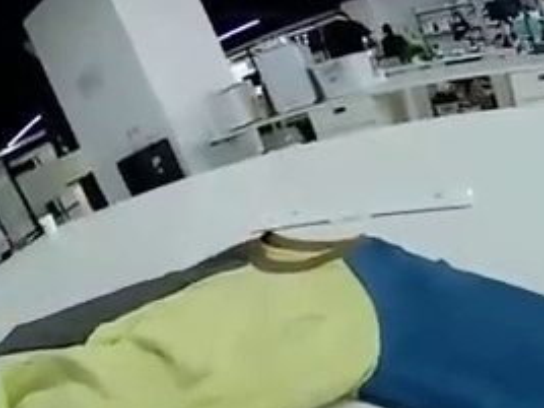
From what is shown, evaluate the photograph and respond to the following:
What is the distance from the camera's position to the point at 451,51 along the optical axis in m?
5.043

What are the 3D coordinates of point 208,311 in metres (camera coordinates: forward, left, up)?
(0.387, 0.060, -0.100)

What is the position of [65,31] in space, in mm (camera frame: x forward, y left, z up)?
(2862, 1493, 1438)

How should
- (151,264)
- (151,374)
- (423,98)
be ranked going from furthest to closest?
(423,98)
(151,264)
(151,374)

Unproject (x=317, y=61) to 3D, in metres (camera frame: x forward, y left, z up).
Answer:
(2.552, -0.286, 0.894)

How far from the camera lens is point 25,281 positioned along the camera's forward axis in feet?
3.125

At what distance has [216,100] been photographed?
2.781 m

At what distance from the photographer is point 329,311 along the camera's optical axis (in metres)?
0.318

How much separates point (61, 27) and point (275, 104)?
1800 mm

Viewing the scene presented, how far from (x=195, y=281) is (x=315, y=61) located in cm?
228.2

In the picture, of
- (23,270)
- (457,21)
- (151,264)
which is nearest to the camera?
(151,264)

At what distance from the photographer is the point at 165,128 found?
9.276ft

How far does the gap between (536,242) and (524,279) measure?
6.2 centimetres

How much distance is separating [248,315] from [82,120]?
3204 mm

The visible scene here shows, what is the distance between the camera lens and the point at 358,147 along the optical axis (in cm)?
91.5

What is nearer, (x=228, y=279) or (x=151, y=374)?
(x=151, y=374)

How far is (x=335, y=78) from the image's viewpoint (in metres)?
2.361

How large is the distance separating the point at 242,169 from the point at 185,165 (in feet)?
5.914

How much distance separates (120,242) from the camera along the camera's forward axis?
2.880 ft

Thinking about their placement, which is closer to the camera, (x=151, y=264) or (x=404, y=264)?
(x=404, y=264)

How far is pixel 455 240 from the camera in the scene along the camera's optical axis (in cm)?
37.4

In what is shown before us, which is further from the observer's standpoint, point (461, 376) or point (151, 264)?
point (151, 264)

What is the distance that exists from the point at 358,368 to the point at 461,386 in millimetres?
63
